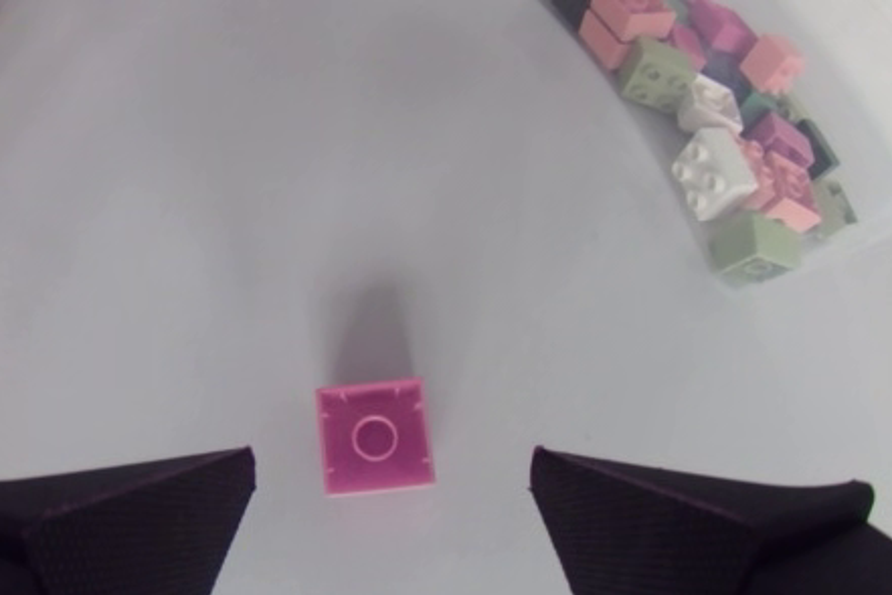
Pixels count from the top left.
Question: distance from camera to the pink square brick seen at (373, 436)? (Unit: inches) Format: JSON
Answer: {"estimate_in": 5.2}

Question: The pink square brick seen at (373, 436) width? (Unit: inches) Format: JSON
Answer: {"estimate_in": 1.2}

